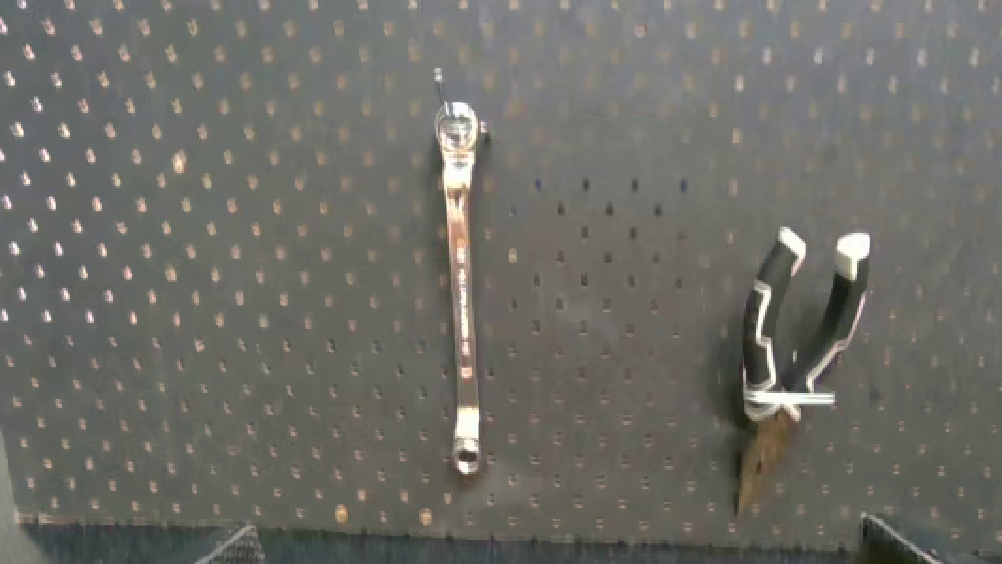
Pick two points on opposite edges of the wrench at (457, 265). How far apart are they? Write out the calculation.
Physical size ≈ 20.4 cm
Edges: (456, 102), (459, 472)
Size in the image = √((459 - 456)² + (472 - 102)²) = 370 px
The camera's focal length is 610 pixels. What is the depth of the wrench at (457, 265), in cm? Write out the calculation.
Distance = focal length × physical size / size in the image = 610 × 20.4 / 370 = 33.6 cm
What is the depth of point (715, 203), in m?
0.324
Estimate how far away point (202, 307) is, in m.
0.350
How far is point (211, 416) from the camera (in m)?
0.364
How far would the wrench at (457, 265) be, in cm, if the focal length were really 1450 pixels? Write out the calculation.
Distance = focal length × physical size / size in the image = 1450 × 20.4 / 370 = 79.9 cm
